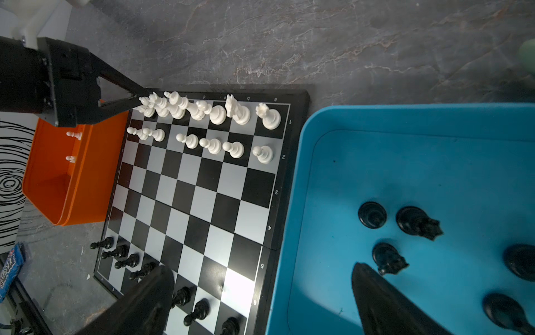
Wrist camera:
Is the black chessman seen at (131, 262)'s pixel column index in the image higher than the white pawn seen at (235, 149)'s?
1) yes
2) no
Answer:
2
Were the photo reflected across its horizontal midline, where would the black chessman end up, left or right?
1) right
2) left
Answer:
2
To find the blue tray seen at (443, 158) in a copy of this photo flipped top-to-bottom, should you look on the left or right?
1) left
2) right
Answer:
2
